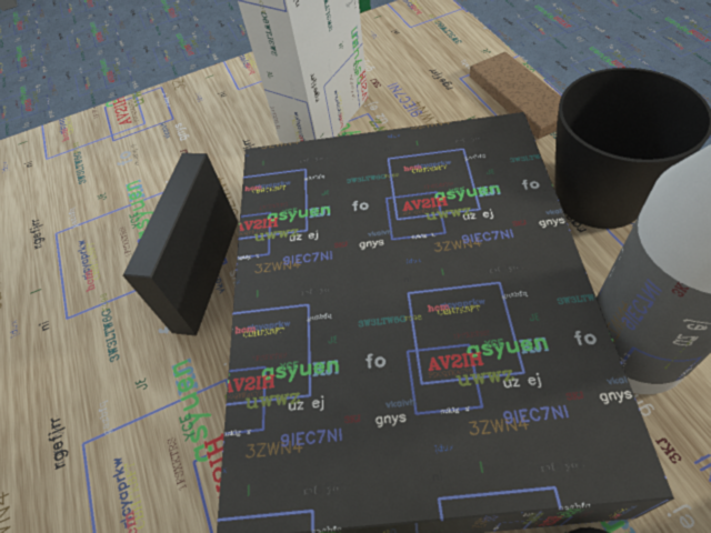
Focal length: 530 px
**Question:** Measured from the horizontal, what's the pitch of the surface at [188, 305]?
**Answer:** 90°

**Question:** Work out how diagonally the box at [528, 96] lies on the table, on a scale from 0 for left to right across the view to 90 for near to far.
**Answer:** 63°

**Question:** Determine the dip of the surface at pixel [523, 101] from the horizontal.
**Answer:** 0°

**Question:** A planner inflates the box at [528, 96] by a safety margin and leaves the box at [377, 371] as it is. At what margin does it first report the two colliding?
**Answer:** 3.1 cm

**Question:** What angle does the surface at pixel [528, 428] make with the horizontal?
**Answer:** 0°

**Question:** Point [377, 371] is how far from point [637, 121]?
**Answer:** 24.5 cm

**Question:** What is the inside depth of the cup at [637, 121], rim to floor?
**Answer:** 6.7 cm

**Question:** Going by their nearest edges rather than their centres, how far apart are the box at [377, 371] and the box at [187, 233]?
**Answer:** 1.7 cm

